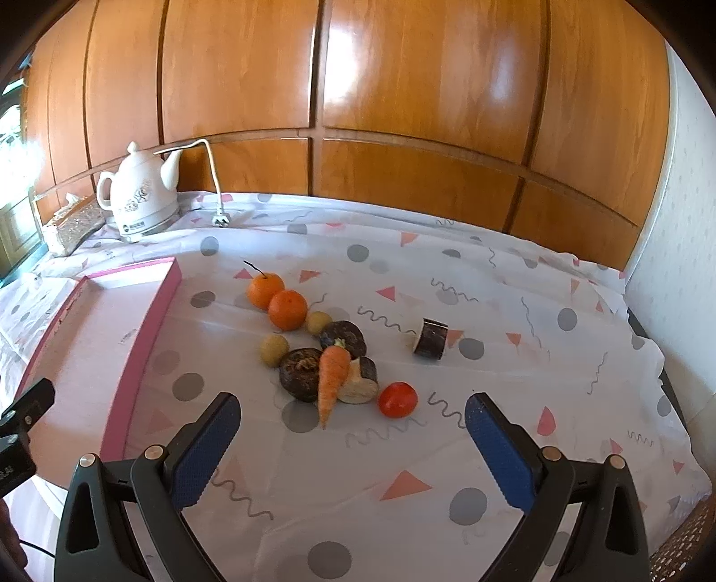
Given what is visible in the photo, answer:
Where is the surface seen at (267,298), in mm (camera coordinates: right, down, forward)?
(-86, -14, 277)

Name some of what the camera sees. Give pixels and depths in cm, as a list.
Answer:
- small tomato (397, 400): 20.0 cm
- carrot (332, 381): 19.5 cm
- patterned cloth (448, 448): 18.7 cm

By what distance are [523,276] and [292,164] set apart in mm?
446

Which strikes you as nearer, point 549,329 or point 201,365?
point 201,365

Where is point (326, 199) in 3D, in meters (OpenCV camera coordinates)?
(-0.046, -0.204, 0.472)

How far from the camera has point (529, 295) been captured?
12.23 inches

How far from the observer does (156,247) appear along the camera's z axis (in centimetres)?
35.1

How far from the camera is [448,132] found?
14.65 inches

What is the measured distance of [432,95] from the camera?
0.335m

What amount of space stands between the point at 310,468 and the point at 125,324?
26.4 centimetres

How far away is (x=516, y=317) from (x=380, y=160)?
1.111 ft

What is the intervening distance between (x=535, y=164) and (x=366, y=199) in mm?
334

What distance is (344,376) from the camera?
198 millimetres

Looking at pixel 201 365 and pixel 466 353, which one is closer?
pixel 201 365

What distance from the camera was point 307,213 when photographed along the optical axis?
45.7cm

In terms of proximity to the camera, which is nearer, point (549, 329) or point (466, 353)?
point (466, 353)

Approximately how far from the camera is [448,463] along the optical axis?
17.7 cm

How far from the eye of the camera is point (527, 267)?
36.3 centimetres
